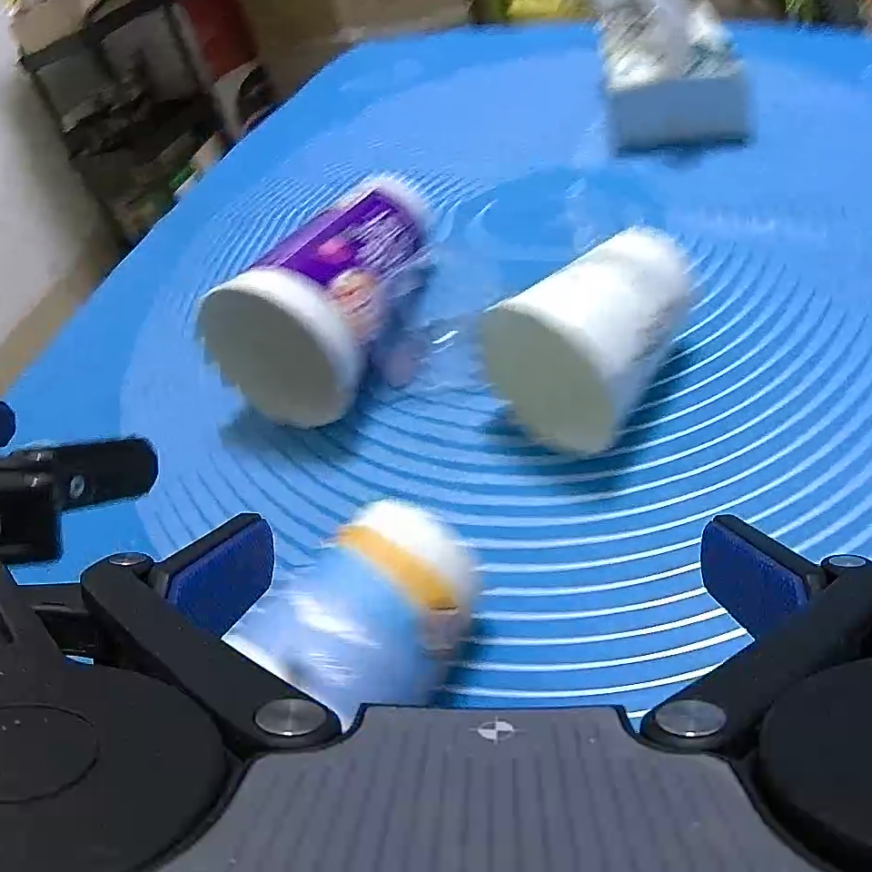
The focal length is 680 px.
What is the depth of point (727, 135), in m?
0.412
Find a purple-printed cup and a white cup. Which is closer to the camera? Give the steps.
Purple-printed cup: pixel (288, 331), depth ~ 27.3 cm
White cup: pixel (576, 347), depth ~ 23.6 cm
Compare the depths: 23.6 < 27.3
Answer: white cup
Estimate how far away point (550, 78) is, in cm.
53.3
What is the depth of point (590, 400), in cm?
24.9
